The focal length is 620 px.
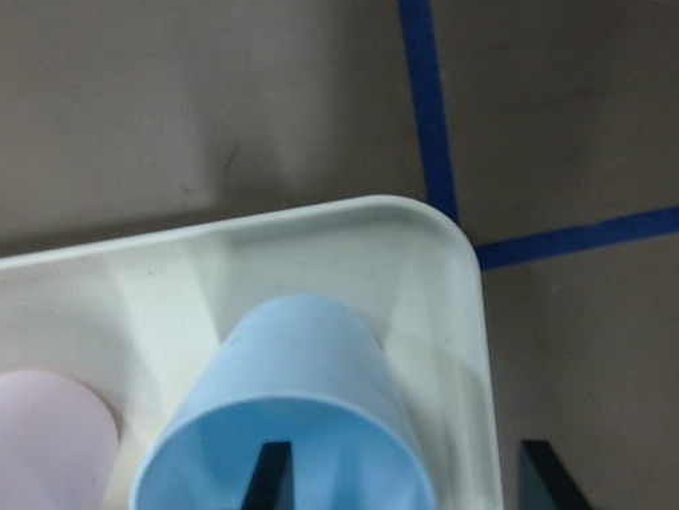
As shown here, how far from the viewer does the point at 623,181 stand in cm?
21.6

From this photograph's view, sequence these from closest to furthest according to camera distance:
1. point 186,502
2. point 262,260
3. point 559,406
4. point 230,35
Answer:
point 186,502, point 230,35, point 262,260, point 559,406

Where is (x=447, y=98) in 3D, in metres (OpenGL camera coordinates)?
(0.036, 0.053, -0.206)

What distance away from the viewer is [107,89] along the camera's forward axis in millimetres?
205

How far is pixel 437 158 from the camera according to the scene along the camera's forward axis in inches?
8.38

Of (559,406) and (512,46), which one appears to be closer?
(512,46)

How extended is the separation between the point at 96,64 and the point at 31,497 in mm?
133

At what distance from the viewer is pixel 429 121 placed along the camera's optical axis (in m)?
0.21

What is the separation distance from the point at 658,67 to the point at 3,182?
0.23 meters

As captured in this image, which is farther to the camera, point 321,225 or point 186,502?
point 321,225

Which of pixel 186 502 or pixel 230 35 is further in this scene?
pixel 230 35

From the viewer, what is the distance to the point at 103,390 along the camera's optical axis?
23.9 cm

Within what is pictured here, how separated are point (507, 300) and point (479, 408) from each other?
44 mm

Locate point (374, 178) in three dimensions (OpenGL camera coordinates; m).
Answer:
(0.012, 0.027, -0.215)

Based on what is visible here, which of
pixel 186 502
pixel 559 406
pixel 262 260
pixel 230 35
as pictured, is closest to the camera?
pixel 186 502

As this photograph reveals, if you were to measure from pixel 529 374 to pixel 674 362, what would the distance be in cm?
5.8

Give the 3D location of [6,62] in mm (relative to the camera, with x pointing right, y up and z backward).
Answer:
(-107, 62, -202)

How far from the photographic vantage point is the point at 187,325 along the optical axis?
0.23 m

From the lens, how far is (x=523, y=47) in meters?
0.20

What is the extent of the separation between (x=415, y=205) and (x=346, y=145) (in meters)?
0.03

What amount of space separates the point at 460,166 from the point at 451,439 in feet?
0.36

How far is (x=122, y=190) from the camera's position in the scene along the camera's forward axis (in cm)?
21.6

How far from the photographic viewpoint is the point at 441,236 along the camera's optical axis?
215 millimetres
